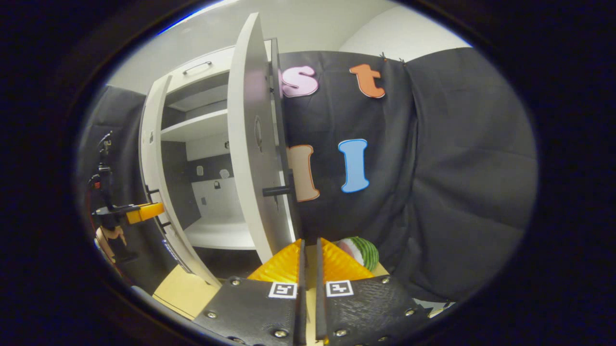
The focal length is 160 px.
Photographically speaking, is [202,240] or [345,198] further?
[345,198]

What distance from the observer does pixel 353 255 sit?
58.1 cm

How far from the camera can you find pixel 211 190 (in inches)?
25.46

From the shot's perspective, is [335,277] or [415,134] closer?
[335,277]

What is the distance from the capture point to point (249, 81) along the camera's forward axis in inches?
4.72

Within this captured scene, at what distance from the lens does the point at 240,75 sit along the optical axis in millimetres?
101

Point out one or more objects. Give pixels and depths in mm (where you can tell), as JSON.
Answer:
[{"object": "white shoe cabinet", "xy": [201, 72]}, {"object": "black cloth wall", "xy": [433, 168], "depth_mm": 603}]

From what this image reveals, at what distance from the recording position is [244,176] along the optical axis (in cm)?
11.9

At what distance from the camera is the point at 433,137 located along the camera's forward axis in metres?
0.57

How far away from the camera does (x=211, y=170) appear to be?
627 mm

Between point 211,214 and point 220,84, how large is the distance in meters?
0.68

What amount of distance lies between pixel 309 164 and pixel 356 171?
0.24 metres

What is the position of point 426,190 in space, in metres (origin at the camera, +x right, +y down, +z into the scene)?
(0.643, 0.085, 0.664)

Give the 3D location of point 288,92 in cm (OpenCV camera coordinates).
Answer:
(-10.3, -46.9, 65.4)

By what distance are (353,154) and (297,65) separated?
0.64m

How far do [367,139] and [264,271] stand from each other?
0.76 m

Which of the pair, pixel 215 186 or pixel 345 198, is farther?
pixel 345 198

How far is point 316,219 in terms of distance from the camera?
0.80 meters
